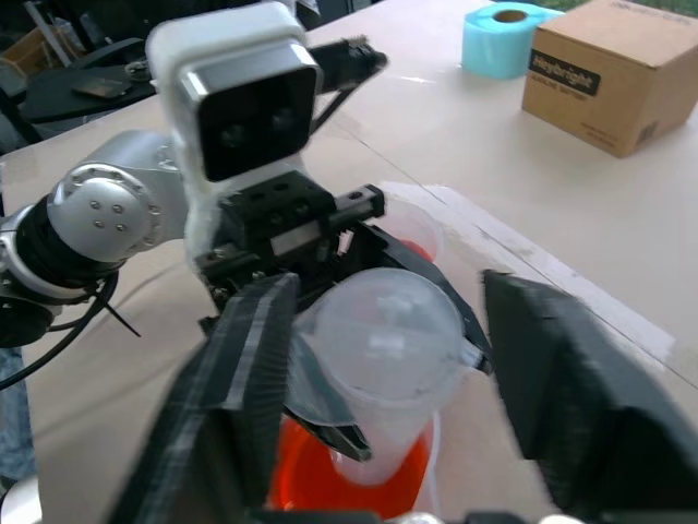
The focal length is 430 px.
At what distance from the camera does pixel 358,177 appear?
Approx. 43.2 centimeters.
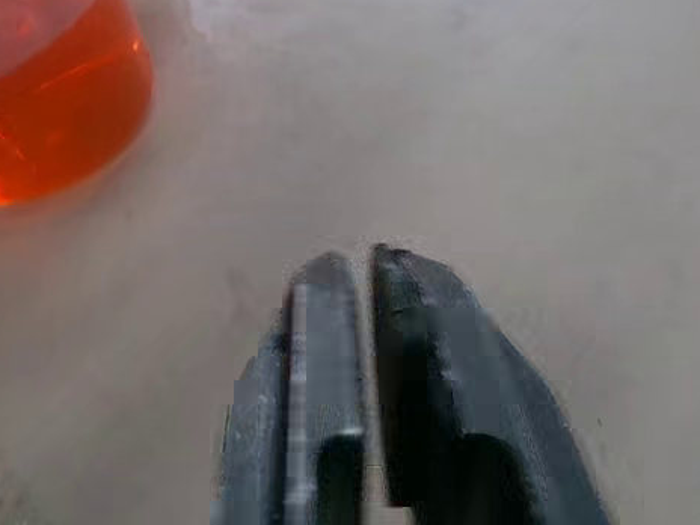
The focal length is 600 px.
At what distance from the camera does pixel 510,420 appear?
Approx. 6.5 centimeters.
